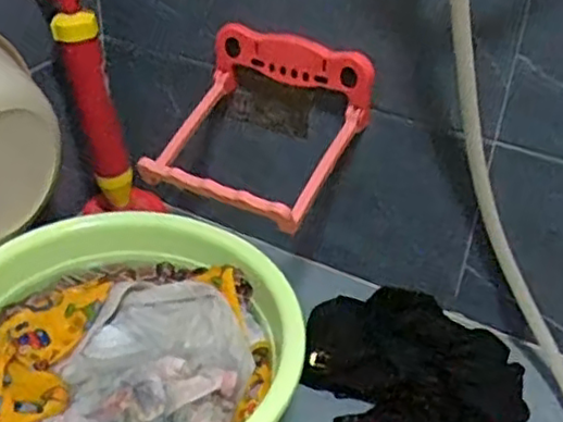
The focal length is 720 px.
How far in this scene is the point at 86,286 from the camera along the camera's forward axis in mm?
857

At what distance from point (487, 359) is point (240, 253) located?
1.107ft

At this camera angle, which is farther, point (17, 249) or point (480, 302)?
point (480, 302)

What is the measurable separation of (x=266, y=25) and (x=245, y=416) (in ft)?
1.630

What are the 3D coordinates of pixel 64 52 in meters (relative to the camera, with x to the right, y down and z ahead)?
(-0.309, -0.225, 1.010)

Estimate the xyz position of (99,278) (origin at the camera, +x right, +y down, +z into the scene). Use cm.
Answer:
(-22.8, 8.5, 89.0)

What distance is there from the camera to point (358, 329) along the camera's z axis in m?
0.948

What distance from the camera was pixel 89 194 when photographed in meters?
1.121

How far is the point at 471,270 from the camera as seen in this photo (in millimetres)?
996

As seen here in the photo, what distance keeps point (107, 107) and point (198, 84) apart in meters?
0.149

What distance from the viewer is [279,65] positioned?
0.951m

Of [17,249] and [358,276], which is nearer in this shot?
[17,249]

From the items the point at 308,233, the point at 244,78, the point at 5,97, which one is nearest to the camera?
the point at 5,97

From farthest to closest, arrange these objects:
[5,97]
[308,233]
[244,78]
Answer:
[308,233], [244,78], [5,97]

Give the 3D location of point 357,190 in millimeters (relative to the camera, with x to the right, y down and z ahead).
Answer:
(107, -28, 1023)

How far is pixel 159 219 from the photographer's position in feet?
2.921

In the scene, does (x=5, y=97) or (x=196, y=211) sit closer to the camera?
(x=5, y=97)

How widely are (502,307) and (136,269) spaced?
0.500 m

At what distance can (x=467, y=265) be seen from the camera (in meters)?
0.994

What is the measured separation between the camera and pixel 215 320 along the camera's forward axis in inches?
32.25

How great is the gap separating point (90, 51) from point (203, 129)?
19.8 cm

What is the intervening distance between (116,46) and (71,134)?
0.491 feet

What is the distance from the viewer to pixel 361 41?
0.868m
